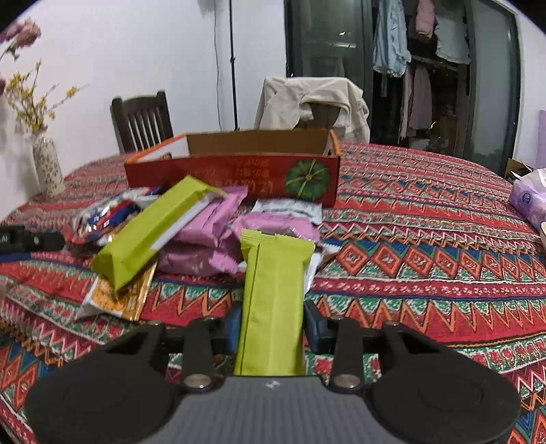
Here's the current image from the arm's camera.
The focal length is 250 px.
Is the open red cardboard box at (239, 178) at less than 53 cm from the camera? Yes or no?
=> Yes
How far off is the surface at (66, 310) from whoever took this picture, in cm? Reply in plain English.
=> The surface at (66, 310) sits 17.9 cm from the camera.
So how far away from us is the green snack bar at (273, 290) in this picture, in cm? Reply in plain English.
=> Relative to the camera, the green snack bar at (273, 290) sits at a depth of 13.1 cm.
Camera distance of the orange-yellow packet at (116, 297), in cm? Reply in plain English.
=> The image puts the orange-yellow packet at (116, 297) at a depth of 17.3 cm.
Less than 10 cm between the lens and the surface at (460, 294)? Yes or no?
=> No
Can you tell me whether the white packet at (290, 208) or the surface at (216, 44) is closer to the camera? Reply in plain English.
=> Between the surface at (216, 44) and the white packet at (290, 208), the nearer to the camera turns out to be the white packet at (290, 208).
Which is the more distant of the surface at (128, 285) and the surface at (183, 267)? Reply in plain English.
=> In terms of distance to the camera, between the surface at (128, 285) and the surface at (183, 267) the larger belongs to the surface at (183, 267).
